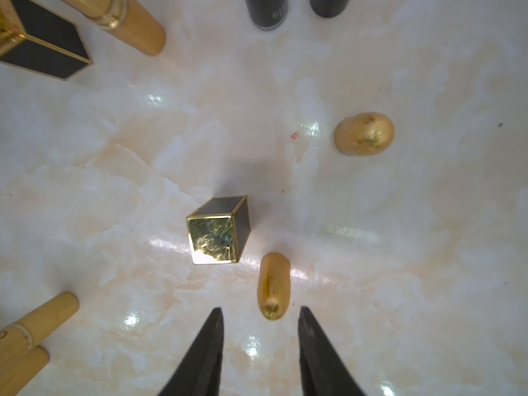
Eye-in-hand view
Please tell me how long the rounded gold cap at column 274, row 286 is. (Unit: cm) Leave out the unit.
3.8
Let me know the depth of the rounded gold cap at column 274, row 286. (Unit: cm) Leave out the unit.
11.4
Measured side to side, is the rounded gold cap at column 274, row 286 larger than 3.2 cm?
no
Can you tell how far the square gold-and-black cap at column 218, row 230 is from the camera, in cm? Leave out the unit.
10.4
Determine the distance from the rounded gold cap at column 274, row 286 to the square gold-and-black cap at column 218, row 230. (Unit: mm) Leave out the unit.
39
